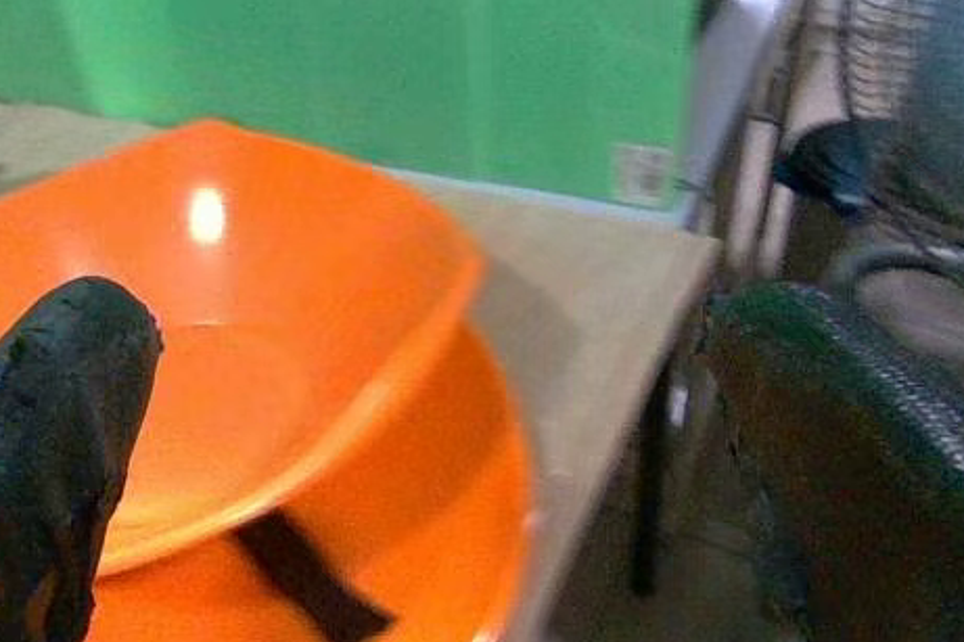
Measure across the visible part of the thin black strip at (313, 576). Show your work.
True span: about 1.5 cm
Edge pixels: (287, 601), (330, 562)
Span in pixels = sqrt((330 - 287)^2 + (601 - 562)^2) = 58 px
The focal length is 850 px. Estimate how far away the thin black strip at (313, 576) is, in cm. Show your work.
Distance = focal length * true span / span in pixels = 850 * 1.5 / 58 = 22.0 cm
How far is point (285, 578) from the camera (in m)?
0.229
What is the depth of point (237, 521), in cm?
19.2
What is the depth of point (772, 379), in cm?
8.5
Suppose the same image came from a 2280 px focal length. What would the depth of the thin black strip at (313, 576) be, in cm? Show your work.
Distance = focal length * true span / span in pixels = 2280 * 1.5 / 58 = 59.0 cm
